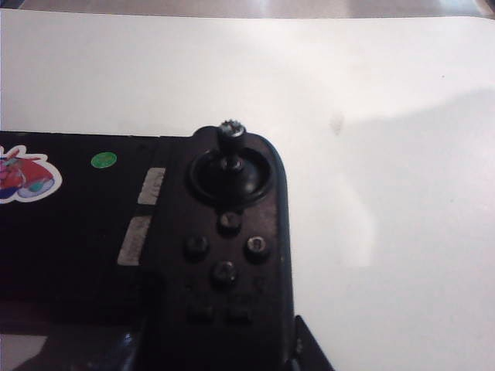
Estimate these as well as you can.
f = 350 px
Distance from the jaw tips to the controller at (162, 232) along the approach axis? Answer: Roughly 1.0 inches.
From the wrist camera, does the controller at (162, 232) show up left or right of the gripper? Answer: The controller at (162, 232)? left.
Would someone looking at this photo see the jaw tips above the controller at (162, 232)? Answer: No.
